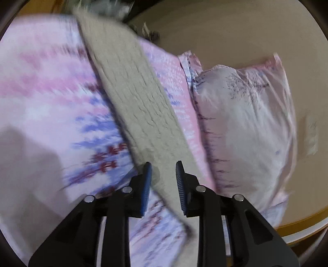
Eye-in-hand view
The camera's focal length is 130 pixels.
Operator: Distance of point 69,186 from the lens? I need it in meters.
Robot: roughly 0.061 meters
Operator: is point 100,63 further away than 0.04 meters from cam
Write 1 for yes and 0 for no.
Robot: 1
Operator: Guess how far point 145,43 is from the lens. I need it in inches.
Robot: roughly 6.1 inches
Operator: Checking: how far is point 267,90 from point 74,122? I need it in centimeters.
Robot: roughly 40.8 centimeters
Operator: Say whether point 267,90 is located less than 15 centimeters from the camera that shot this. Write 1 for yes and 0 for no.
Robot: 0
